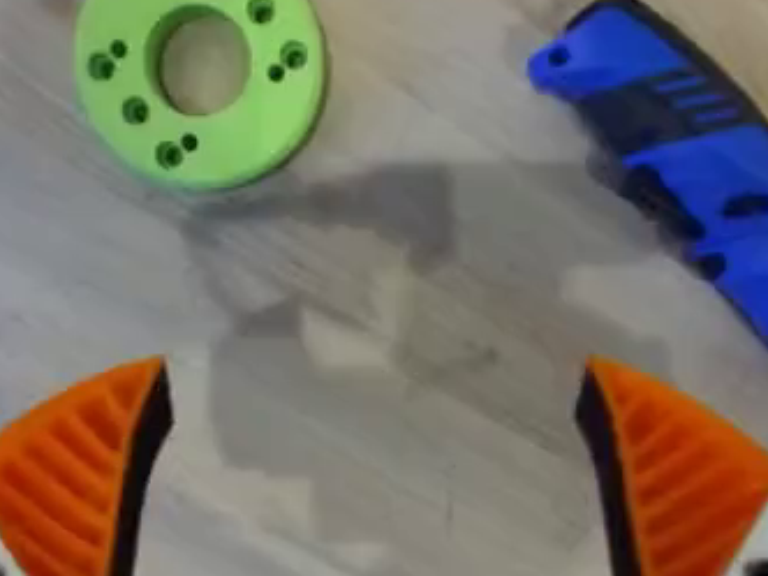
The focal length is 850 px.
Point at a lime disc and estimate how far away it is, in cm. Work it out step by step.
Position in the image: (202, 70)
Edges: (77, 77), (325, 77)
Apparent size = 325 − 77 = 248 px
Real size ≈ 9.0 cm
Depth = focal length × real size / apparent size = 850 × 9.0 / 248 = 30.8 cm
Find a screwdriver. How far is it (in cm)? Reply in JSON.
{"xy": [736, 197], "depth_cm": 30.1}
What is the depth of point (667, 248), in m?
0.34
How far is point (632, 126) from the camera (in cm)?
30.1
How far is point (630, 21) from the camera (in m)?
0.29
